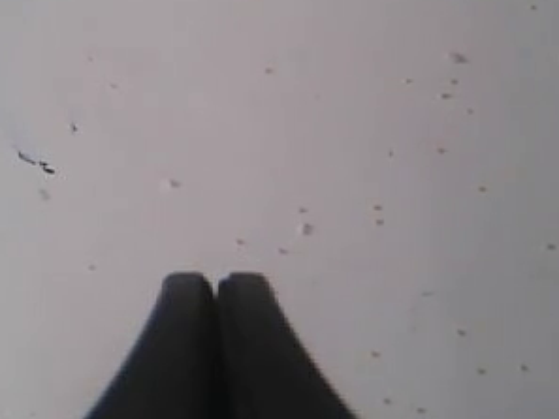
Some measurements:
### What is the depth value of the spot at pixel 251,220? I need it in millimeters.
299 mm

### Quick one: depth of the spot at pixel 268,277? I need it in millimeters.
295 mm

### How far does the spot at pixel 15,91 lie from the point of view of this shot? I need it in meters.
0.306 m

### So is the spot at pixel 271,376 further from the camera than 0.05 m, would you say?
Yes

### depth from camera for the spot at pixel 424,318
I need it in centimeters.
29.4 cm

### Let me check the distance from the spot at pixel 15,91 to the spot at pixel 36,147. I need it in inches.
0.9 in

